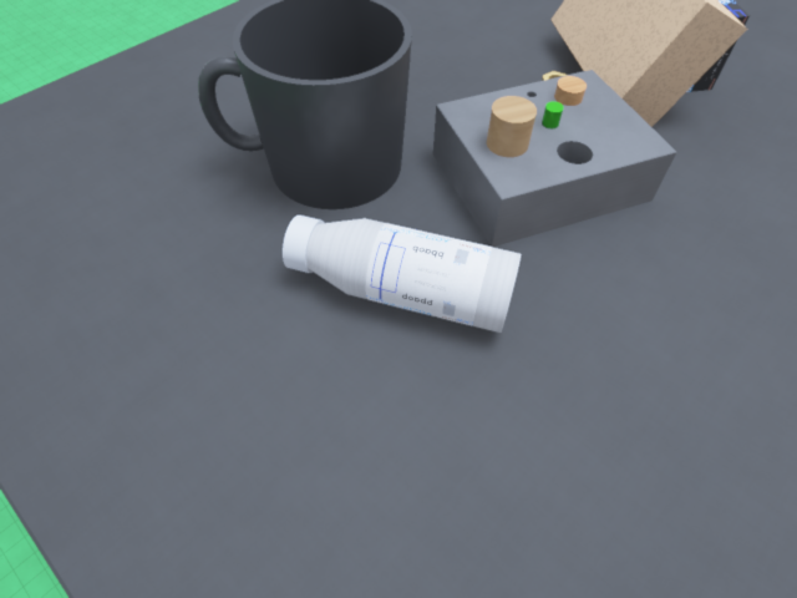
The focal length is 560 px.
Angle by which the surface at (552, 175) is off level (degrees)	0°
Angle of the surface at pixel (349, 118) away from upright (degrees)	3°
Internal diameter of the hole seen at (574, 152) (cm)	2.1 cm
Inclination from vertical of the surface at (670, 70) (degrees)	0°
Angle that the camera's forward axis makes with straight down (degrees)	36°
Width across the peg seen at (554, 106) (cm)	1.1 cm
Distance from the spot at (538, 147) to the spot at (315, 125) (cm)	13.3 cm
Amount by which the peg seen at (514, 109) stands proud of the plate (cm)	2.4 cm
